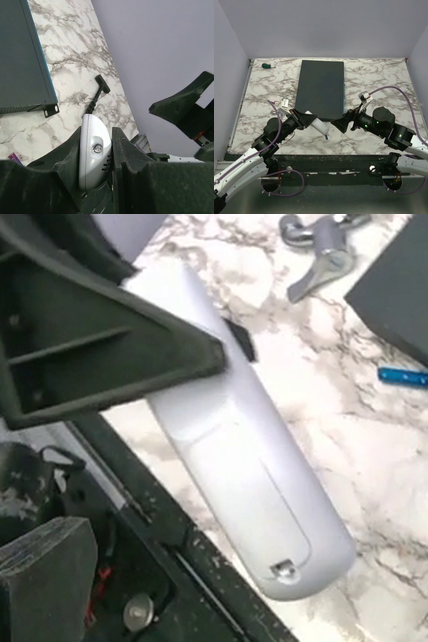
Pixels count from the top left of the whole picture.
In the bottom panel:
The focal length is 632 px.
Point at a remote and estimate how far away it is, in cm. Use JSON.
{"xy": [252, 471], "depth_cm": 23.9}
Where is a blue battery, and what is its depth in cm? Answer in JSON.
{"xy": [408, 378], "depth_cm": 44.2}
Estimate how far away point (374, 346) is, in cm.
48.0
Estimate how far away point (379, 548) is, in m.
0.42
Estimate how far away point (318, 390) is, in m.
0.49
